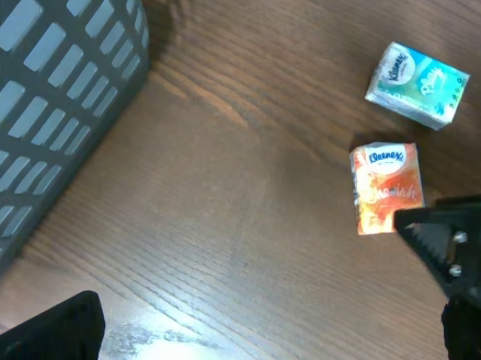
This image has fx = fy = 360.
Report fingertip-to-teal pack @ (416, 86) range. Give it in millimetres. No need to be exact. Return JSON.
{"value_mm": 274}
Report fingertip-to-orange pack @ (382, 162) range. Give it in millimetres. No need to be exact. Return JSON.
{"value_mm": 231}
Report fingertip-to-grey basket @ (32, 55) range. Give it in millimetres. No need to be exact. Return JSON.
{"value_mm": 175}
